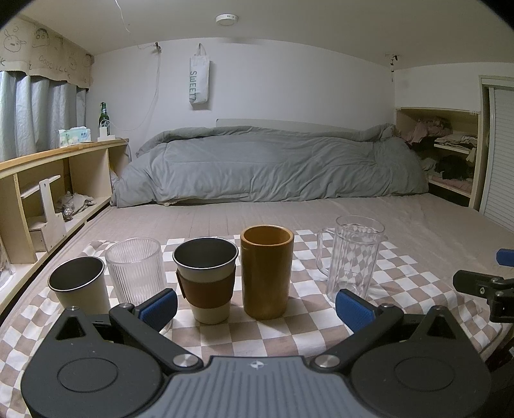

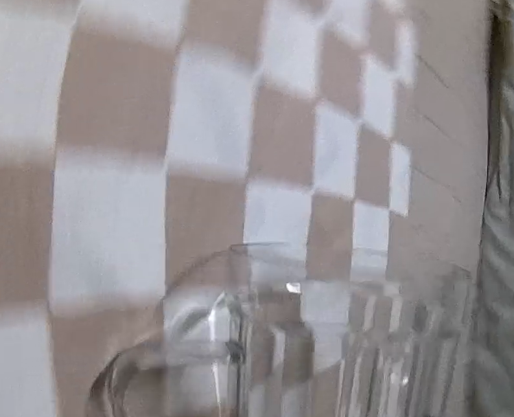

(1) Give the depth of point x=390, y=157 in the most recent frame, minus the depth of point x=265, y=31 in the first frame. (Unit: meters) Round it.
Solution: -0.78 meters
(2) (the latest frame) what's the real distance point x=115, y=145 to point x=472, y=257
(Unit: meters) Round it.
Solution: 0.69 meters
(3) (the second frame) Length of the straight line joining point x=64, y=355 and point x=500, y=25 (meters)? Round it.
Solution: 0.87 meters
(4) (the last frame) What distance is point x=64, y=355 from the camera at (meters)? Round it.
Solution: 0.12 meters
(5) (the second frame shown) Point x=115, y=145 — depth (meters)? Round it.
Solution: 0.13 meters
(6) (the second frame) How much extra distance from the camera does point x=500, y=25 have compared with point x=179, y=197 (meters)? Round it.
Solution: 0.59 meters
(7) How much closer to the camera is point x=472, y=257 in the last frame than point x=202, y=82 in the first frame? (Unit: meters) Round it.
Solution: 0.44 meters
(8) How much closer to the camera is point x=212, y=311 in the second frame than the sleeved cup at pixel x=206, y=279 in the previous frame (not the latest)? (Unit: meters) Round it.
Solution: 0.11 meters
